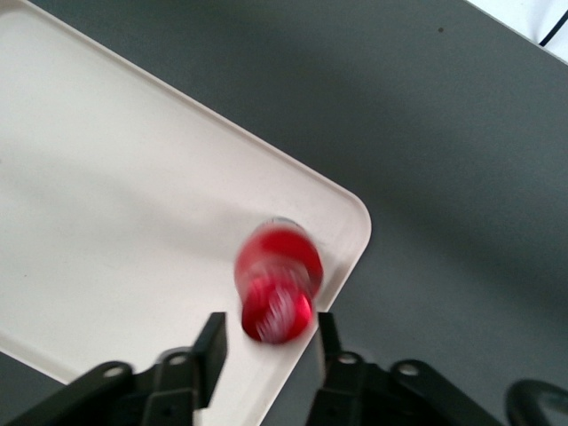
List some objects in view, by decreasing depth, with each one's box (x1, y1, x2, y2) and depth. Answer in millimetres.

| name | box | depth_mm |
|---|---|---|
| white tray | [0, 0, 371, 426] | 298 |
| red plastic bottle | [234, 218, 323, 343] | 147 |

